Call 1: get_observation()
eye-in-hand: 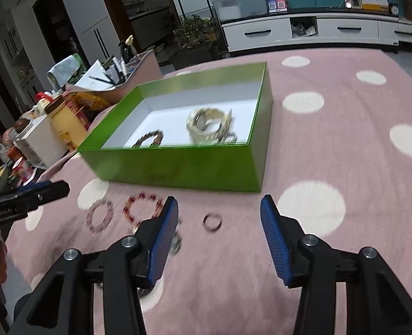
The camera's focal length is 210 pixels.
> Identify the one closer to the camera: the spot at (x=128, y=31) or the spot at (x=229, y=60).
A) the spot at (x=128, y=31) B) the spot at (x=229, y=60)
B
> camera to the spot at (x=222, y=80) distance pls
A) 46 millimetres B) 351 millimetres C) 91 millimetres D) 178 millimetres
B
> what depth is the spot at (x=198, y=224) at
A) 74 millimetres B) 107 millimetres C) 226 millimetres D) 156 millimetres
C
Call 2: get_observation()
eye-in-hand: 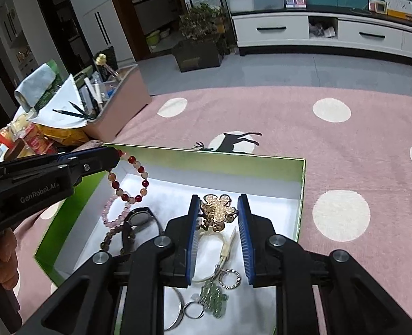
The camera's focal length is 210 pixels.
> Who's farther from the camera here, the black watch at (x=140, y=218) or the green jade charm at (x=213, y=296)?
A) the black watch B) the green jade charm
A
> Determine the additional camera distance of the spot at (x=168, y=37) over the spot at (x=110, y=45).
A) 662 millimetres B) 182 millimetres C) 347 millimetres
A
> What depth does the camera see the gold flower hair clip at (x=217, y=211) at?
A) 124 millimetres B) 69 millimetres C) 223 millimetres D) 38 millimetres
A
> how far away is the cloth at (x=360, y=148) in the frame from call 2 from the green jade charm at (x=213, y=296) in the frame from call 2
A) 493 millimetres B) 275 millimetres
B
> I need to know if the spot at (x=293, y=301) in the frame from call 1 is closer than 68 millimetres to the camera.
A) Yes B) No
B
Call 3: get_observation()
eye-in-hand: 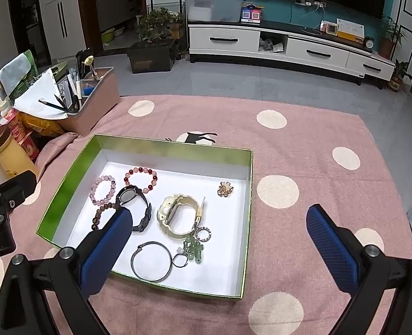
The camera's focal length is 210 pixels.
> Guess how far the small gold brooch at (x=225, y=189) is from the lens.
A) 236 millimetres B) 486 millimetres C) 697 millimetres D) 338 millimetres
D
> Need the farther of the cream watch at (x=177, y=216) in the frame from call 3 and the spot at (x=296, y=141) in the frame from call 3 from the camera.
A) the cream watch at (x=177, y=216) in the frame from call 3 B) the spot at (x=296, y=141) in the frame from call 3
B
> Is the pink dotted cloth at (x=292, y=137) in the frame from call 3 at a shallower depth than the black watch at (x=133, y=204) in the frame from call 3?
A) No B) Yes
A
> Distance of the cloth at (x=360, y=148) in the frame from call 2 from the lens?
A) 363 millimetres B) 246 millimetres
B
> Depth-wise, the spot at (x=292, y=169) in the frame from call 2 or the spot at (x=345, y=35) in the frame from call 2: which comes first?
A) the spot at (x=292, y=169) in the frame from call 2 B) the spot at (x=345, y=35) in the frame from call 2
A
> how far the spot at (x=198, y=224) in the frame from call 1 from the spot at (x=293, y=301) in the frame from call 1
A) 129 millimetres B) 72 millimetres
A
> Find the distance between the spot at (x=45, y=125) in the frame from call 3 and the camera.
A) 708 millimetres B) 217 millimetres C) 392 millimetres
C
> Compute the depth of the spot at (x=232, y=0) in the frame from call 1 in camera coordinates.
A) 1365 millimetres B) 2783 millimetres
A
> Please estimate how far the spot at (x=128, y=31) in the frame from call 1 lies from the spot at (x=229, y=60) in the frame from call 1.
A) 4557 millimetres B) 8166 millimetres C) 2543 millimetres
C
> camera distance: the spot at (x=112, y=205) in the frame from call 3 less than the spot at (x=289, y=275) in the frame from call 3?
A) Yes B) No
B
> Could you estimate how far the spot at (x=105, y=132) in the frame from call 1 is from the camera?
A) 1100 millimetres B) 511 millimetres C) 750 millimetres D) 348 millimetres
D
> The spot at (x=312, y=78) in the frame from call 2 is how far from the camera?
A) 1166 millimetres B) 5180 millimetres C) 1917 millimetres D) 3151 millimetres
A
